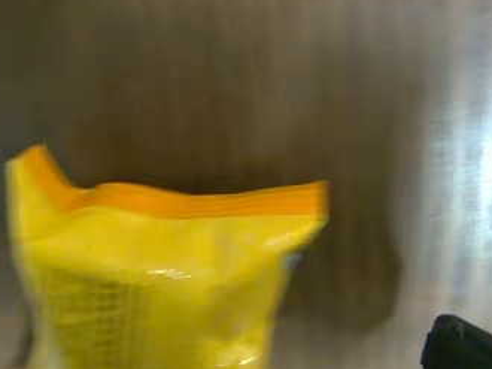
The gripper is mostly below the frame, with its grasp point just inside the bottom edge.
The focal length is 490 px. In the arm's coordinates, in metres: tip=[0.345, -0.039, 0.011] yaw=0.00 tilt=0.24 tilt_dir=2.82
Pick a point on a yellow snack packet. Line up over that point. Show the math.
Yellow snack packet: pixel (152, 263)
Where the gripper would land: (185, 355)
Offset right in the picture ≈ -0.006 m
Offset up in the picture ≈ 0.020 m
Picture right, in the arm's axes = (cos(yaw), sin(yaw)) = (cos(0.00), sin(0.00)) = (1.000, 0.000)
Picture up, in the arm's axes = (-sin(yaw), cos(yaw)) = (0.000, 1.000)
Move = offset right × picture right + offset up × picture up = -0.006 × (1.000, 0.000) + 0.020 × (0.000, 1.000) = (-0.006, 0.020) m
New position = tip + move = (0.345, -0.039) + (-0.006, 0.020) = (0.339, -0.019) m
Length of the move = √((-0.006)² + 0.020²) = 0.021 m
Lined up before moving (within 0.02 m)? 0.021 ≥ 0.02, so no
